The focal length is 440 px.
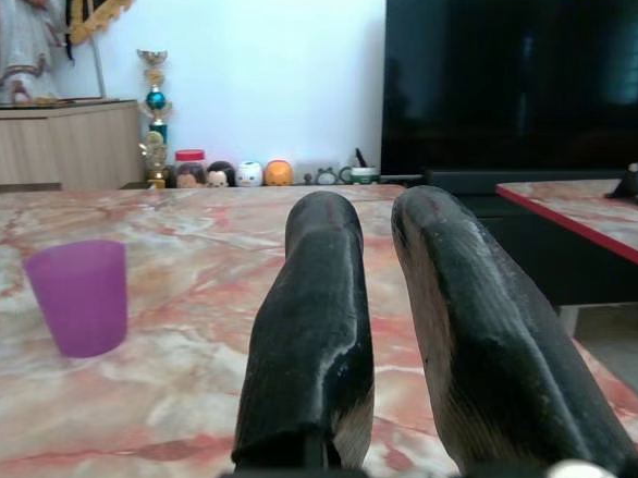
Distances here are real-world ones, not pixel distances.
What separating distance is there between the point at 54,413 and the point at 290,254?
1.001ft

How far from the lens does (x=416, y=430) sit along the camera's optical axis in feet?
0.913

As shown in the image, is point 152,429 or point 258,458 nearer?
point 258,458

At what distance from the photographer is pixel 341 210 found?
90mm

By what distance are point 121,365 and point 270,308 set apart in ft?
1.092

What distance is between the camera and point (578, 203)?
0.814m

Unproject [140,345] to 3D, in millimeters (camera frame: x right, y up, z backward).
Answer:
(-152, -91, -377)

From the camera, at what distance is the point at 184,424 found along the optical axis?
11.38 inches

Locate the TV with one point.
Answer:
(531,78)

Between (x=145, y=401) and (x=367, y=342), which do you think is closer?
(x=367, y=342)

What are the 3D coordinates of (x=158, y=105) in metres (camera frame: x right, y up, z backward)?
(-0.560, 0.467, -1.510)

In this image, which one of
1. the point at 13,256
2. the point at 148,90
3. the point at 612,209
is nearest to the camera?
the point at 13,256

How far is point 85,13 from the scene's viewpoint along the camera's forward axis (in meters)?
1.424

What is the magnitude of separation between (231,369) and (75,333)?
5.02 inches

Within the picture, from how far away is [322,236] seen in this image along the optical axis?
77mm

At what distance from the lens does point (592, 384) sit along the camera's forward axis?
66 mm

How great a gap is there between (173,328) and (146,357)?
4.6 centimetres

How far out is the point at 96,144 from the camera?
1193 millimetres
